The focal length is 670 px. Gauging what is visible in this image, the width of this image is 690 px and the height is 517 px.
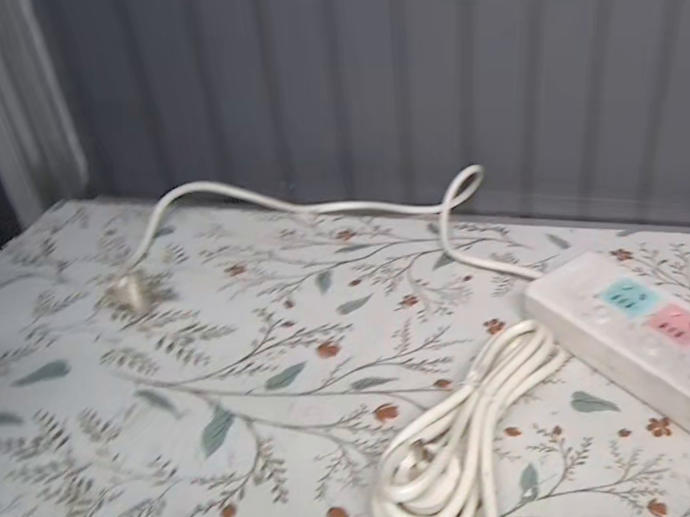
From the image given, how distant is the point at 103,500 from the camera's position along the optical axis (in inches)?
16.02

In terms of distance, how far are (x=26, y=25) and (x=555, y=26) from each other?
1.443 feet

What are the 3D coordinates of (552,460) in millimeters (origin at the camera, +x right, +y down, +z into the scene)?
(121, 112, 376)

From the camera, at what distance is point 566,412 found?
1.326 feet

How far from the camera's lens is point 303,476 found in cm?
39.8

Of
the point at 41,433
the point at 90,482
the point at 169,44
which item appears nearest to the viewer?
the point at 90,482

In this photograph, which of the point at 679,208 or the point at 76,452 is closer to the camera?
the point at 76,452

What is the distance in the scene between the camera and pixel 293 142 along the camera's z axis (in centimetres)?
67.5

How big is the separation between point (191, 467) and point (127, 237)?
26.9 cm

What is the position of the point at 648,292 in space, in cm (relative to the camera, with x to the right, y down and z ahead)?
(21.3, 2.2, 44.2)

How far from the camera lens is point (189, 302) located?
21.67 inches

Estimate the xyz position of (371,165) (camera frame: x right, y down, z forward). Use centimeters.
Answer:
(3.1, -8.0, 66.5)

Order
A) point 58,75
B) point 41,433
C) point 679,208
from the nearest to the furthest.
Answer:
point 41,433
point 679,208
point 58,75

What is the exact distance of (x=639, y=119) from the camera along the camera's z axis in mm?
570

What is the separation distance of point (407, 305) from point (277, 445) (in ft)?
0.480

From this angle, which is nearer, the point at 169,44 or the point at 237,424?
the point at 237,424

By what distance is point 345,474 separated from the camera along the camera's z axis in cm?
39.3

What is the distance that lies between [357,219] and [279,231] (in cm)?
6.5

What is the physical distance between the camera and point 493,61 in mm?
584

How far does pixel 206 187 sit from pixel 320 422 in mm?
297

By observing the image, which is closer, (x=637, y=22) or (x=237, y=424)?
(x=237, y=424)

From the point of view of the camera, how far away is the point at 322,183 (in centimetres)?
68.9

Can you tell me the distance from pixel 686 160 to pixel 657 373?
27.8cm
